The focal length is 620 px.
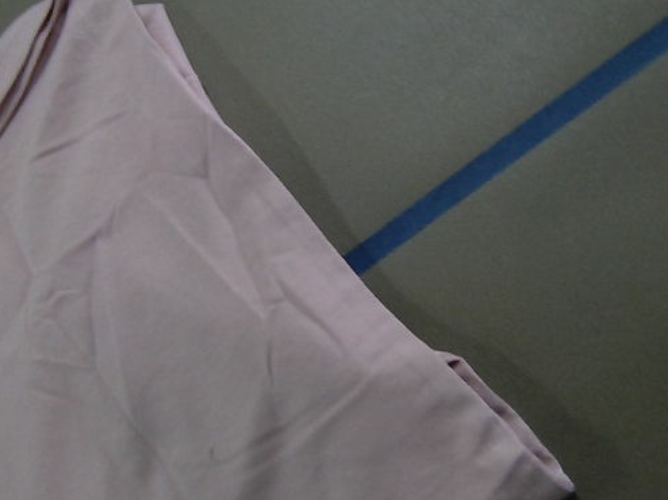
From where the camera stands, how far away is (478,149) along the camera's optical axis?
0.727 ft

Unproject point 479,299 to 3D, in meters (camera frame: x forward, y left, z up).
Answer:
(0.213, -0.050, -0.017)

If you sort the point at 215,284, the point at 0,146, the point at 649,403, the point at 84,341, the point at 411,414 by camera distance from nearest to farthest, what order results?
1. the point at 649,403
2. the point at 411,414
3. the point at 215,284
4. the point at 84,341
5. the point at 0,146

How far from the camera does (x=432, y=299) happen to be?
0.218 metres

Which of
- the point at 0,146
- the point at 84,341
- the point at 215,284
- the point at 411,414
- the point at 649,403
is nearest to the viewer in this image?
the point at 649,403

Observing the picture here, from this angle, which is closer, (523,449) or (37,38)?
(523,449)

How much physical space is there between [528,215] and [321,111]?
90mm

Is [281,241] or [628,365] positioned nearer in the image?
[628,365]

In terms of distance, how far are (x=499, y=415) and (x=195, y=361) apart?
0.117m

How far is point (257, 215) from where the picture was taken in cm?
23.6

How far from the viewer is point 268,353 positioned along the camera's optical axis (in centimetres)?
23.3

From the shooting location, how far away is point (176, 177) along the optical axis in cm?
25.6

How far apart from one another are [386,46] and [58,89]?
158 millimetres

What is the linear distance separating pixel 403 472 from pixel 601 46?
0.530 ft

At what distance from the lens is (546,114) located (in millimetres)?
215

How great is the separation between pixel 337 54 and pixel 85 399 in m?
0.174

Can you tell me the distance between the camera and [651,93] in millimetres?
204

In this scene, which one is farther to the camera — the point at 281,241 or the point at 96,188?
the point at 96,188

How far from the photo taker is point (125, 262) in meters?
0.266

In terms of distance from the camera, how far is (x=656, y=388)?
190 millimetres

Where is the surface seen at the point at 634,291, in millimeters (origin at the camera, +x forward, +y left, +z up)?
(197, -96, -13)

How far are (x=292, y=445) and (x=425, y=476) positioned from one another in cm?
4.9

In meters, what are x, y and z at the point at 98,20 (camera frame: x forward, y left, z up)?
(0.293, 0.110, 0.107)
